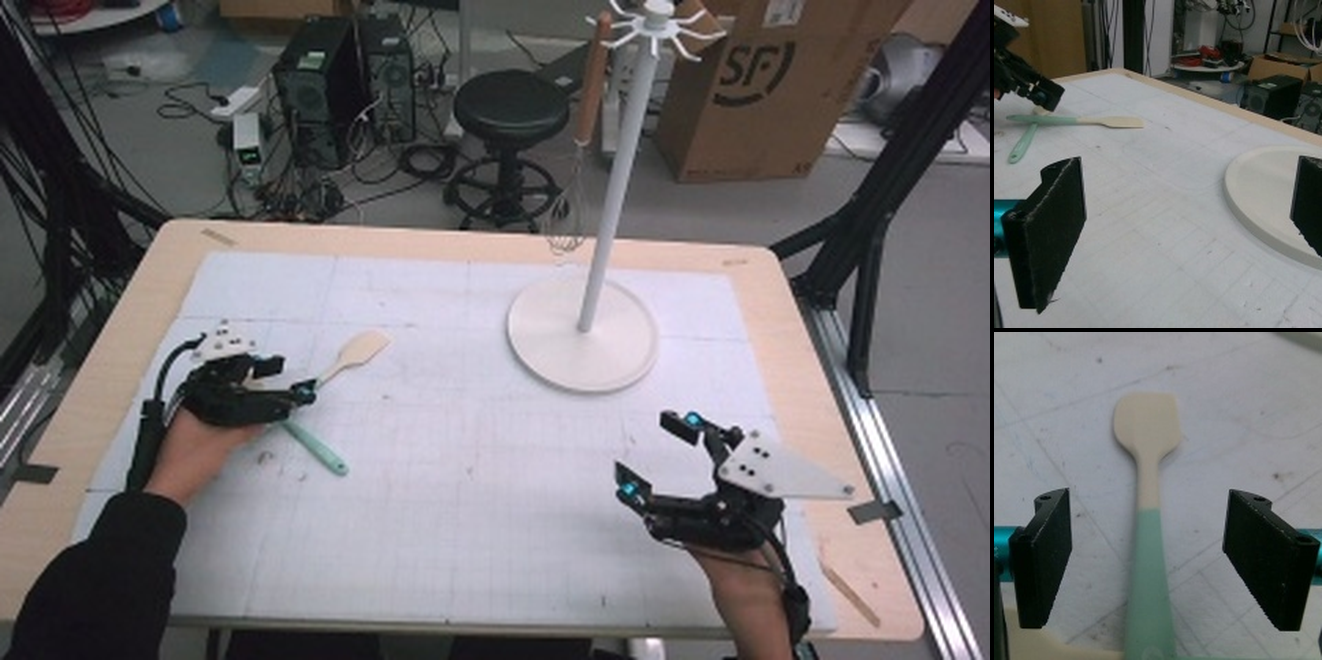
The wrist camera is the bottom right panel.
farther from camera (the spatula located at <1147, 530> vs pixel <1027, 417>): pixel <1027, 417>
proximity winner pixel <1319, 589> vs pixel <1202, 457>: pixel <1319, 589>
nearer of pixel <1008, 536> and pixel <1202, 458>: pixel <1008, 536>
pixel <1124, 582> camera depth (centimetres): 12.7
